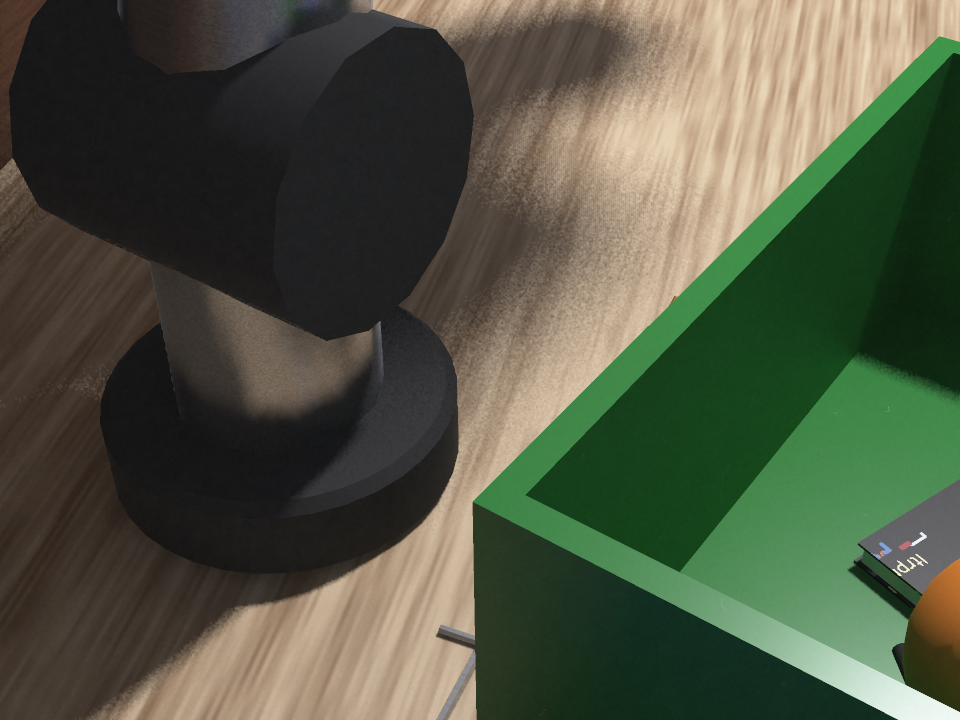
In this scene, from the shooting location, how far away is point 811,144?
0.712 m

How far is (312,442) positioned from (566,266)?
18.3 centimetres

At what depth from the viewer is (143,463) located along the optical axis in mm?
492

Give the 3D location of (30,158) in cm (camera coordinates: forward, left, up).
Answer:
(44.6, 13.9, 6.2)

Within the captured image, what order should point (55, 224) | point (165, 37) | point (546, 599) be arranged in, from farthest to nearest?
point (55, 224) > point (165, 37) > point (546, 599)

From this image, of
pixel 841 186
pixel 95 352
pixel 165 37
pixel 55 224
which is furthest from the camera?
pixel 55 224

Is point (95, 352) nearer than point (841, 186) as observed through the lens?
No

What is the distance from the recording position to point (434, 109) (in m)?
0.444

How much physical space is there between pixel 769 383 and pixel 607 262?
155mm

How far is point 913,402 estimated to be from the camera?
56.0 centimetres

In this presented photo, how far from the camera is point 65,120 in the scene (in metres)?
0.430

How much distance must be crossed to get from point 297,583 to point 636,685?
0.171 m

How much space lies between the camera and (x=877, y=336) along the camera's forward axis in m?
0.592

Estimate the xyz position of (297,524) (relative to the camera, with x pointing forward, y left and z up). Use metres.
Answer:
(0.481, 0.061, -0.055)

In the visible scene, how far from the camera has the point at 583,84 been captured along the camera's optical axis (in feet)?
2.493

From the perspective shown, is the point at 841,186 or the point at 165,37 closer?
the point at 165,37

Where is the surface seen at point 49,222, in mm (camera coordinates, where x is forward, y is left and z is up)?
(666, 199, 64)

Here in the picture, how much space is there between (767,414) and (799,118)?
0.883 feet

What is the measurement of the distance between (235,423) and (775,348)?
0.185m

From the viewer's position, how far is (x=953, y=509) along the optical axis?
1.649ft

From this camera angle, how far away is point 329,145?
405mm

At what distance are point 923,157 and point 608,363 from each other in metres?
0.146
